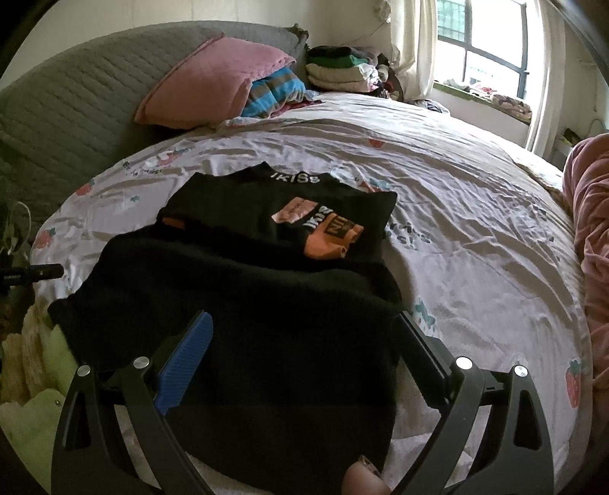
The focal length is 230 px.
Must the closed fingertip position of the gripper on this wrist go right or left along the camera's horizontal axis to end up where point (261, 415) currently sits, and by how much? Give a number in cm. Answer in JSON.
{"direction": "left", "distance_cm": 3.2}

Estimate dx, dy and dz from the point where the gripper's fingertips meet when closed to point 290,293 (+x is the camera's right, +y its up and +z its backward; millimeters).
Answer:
(-12, -5, -95)

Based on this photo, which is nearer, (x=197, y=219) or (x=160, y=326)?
(x=160, y=326)

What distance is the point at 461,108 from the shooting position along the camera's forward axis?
1776mm

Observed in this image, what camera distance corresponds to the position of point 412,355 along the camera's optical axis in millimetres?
85

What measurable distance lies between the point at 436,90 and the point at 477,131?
4.610 ft

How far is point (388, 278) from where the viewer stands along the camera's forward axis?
0.814 feet

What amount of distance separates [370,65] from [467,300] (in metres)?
1.96

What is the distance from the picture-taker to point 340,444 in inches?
5.06

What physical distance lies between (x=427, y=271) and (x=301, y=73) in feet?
5.92

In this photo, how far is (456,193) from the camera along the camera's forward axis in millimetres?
405

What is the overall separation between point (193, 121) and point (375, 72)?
5.110 ft

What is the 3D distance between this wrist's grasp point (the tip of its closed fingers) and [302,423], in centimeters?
9.6

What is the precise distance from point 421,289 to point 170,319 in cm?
28.4

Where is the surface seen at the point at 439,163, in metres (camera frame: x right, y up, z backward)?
(0.343, 0.217, -0.483)

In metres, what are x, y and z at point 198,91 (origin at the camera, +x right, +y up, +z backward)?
(-0.362, 0.555, -0.616)

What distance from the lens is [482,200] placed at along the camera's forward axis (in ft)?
1.28

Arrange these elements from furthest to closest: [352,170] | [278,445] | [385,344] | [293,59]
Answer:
1. [293,59]
2. [352,170]
3. [385,344]
4. [278,445]

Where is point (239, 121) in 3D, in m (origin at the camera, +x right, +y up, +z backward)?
(-0.201, 0.415, -0.654)

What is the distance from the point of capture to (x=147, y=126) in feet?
2.23

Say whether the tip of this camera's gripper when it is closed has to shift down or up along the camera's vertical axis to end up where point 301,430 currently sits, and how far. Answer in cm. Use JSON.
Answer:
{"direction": "down", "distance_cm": 10.0}

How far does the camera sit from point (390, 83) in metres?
1.62

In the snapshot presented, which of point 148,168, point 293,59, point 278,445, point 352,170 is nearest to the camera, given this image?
point 278,445

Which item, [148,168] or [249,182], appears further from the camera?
[148,168]

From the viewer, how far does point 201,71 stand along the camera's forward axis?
0.62 meters

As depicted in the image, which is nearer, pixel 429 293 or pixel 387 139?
pixel 429 293

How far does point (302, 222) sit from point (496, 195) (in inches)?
19.24
